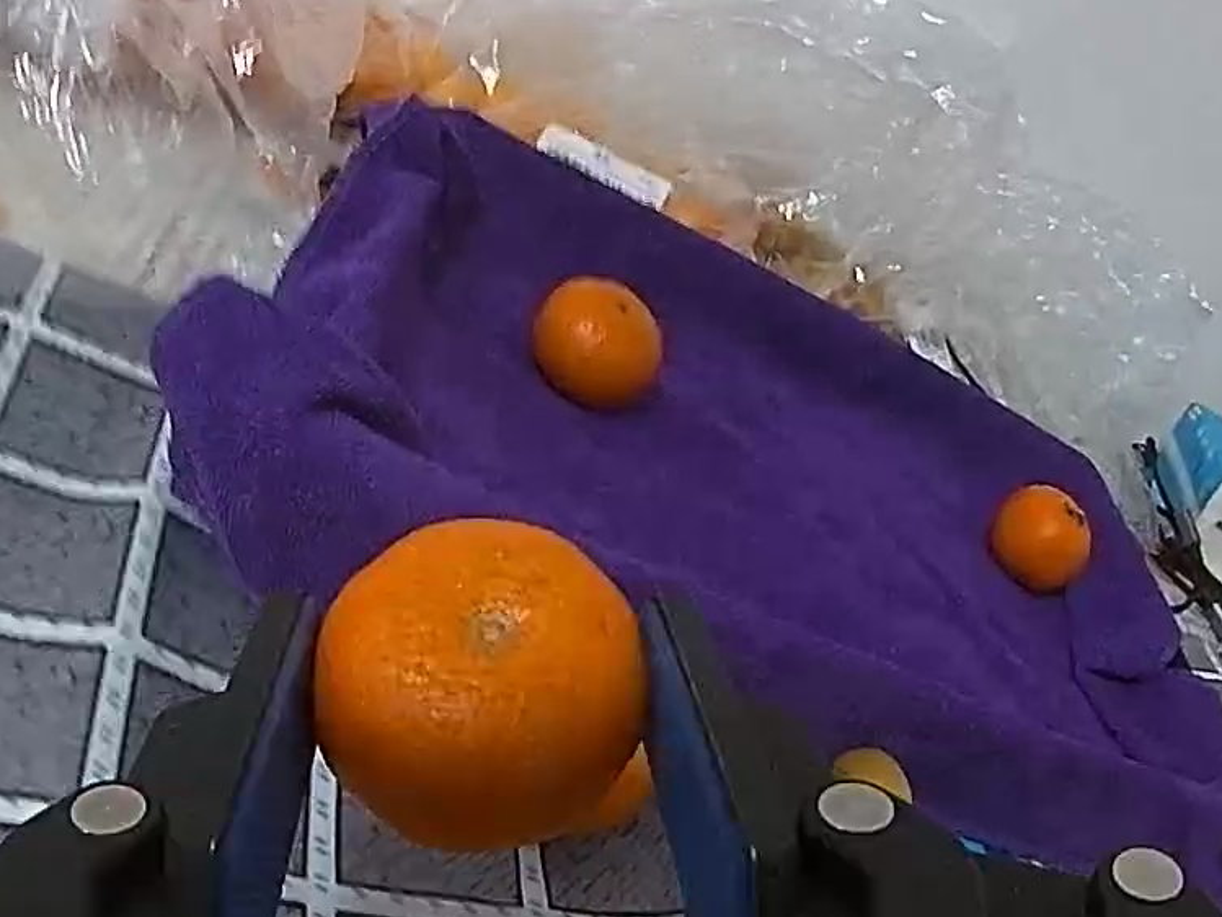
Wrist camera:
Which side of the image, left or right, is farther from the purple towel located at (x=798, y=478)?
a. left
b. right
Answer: a
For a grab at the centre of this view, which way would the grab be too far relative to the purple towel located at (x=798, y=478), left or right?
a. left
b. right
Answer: a
